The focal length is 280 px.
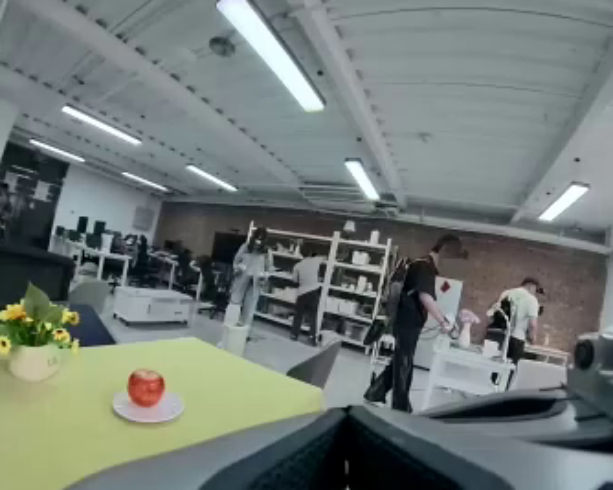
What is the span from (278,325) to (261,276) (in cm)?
192.3

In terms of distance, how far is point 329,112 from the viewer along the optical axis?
294.6 cm

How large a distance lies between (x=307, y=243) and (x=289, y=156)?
5.255ft

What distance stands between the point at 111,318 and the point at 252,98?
126.12 inches

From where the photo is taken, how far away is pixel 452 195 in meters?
4.04

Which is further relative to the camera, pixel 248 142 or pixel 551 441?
pixel 248 142

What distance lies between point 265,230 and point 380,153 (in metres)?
1.69

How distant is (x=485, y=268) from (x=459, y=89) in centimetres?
315.4

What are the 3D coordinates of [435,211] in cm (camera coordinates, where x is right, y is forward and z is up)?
(224.4, 454.0, 61.3)

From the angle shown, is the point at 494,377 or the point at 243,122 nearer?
the point at 494,377

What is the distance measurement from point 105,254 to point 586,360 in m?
5.32

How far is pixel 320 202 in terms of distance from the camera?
5.20 meters

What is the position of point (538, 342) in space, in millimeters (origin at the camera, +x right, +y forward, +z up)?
(3703, 3382, -1507)

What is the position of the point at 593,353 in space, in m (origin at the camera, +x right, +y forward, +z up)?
(0.159, 0.100, -0.057)

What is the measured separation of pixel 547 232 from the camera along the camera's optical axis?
365.2 centimetres

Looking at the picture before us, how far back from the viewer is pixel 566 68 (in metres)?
1.30

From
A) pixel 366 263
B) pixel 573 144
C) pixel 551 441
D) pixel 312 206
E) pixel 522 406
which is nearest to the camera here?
pixel 551 441

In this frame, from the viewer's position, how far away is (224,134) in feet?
12.13

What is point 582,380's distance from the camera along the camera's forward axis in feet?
0.33

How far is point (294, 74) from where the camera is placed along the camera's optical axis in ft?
6.38

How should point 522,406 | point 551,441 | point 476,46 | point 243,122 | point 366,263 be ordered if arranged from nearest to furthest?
1. point 551,441
2. point 522,406
3. point 476,46
4. point 243,122
5. point 366,263

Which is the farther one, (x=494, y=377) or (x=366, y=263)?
(x=366, y=263)

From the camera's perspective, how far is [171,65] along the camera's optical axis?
8.458ft
